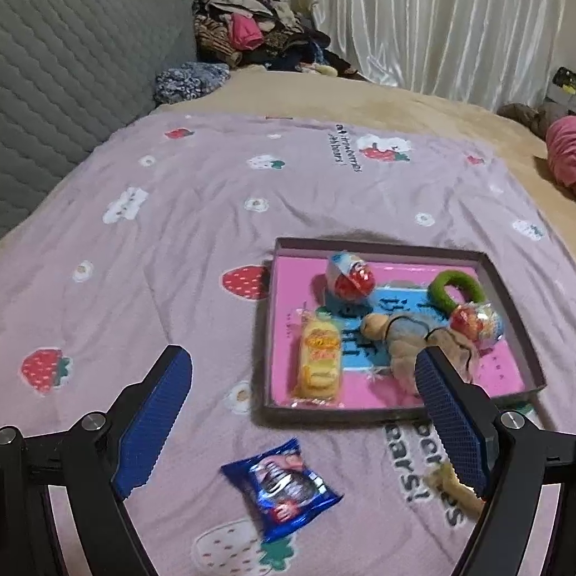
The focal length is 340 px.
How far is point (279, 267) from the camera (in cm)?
43.7
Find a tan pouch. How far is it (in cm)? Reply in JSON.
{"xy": [401, 339], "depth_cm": 32.4}
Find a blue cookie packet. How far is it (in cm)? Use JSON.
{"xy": [282, 486], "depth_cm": 22.2}
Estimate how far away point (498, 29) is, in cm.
198.7
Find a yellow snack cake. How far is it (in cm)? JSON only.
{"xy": [321, 358], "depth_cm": 31.3}
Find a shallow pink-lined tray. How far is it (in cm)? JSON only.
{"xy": [276, 339], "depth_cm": 35.7}
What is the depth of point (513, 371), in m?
0.339
